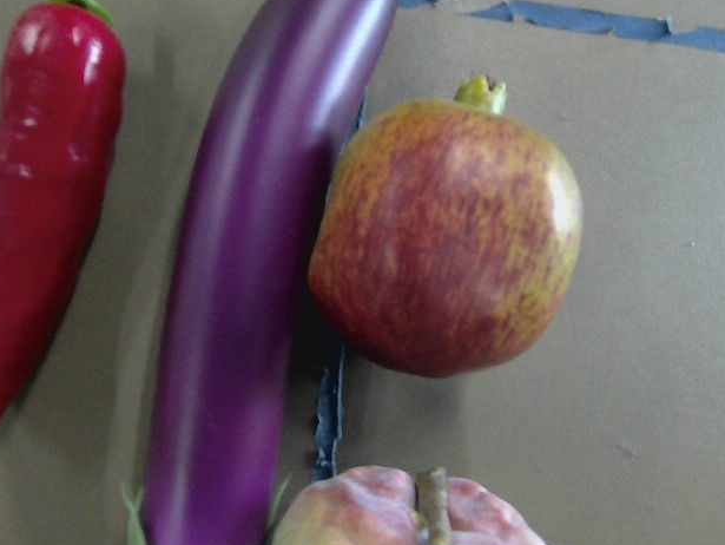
Relative to the camera, the peach located at 410,517 sits at a depth of 12.8 cm.
Relative to the camera, pixel 323,400 sits at a depth of 18.6 cm.
Relative to the camera, the pomegranate located at 447,232 sits at a depth of 12.4 cm.
Relative to the camera, pixel 360,133 sits at a depth of 14.5 cm.
Relative to the camera, pixel 203,501 sits at a depth of 14.8 cm.
